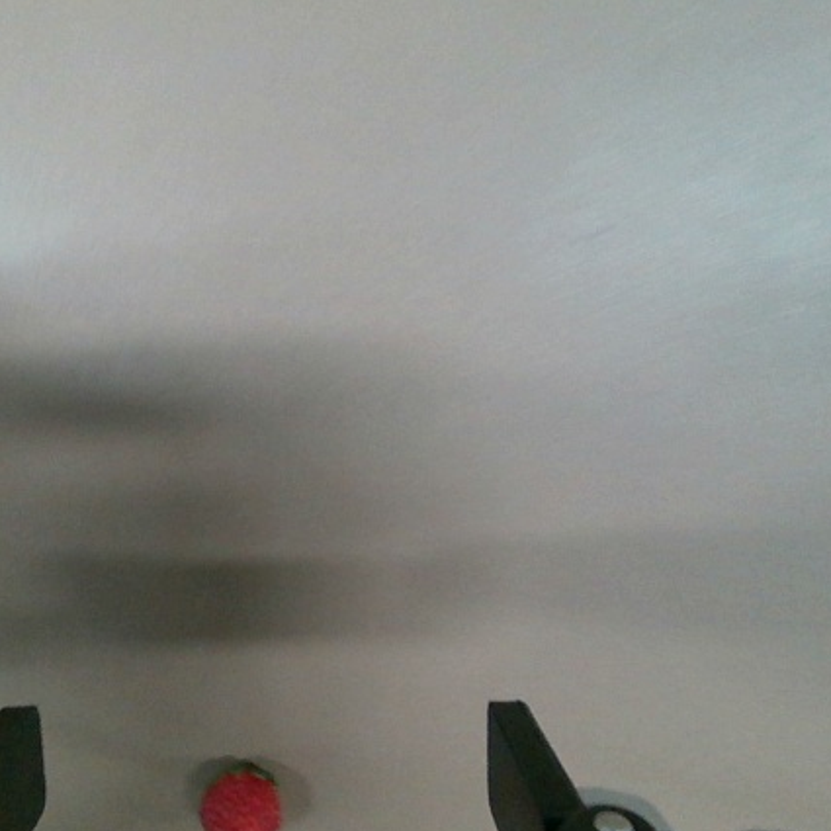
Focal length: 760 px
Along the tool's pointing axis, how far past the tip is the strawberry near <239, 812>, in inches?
around 5 inches
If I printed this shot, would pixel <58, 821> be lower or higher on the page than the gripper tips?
lower
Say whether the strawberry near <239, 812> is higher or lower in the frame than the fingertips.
lower
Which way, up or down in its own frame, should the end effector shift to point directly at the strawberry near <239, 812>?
down
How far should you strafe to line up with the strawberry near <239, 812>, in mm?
left: 18 millimeters
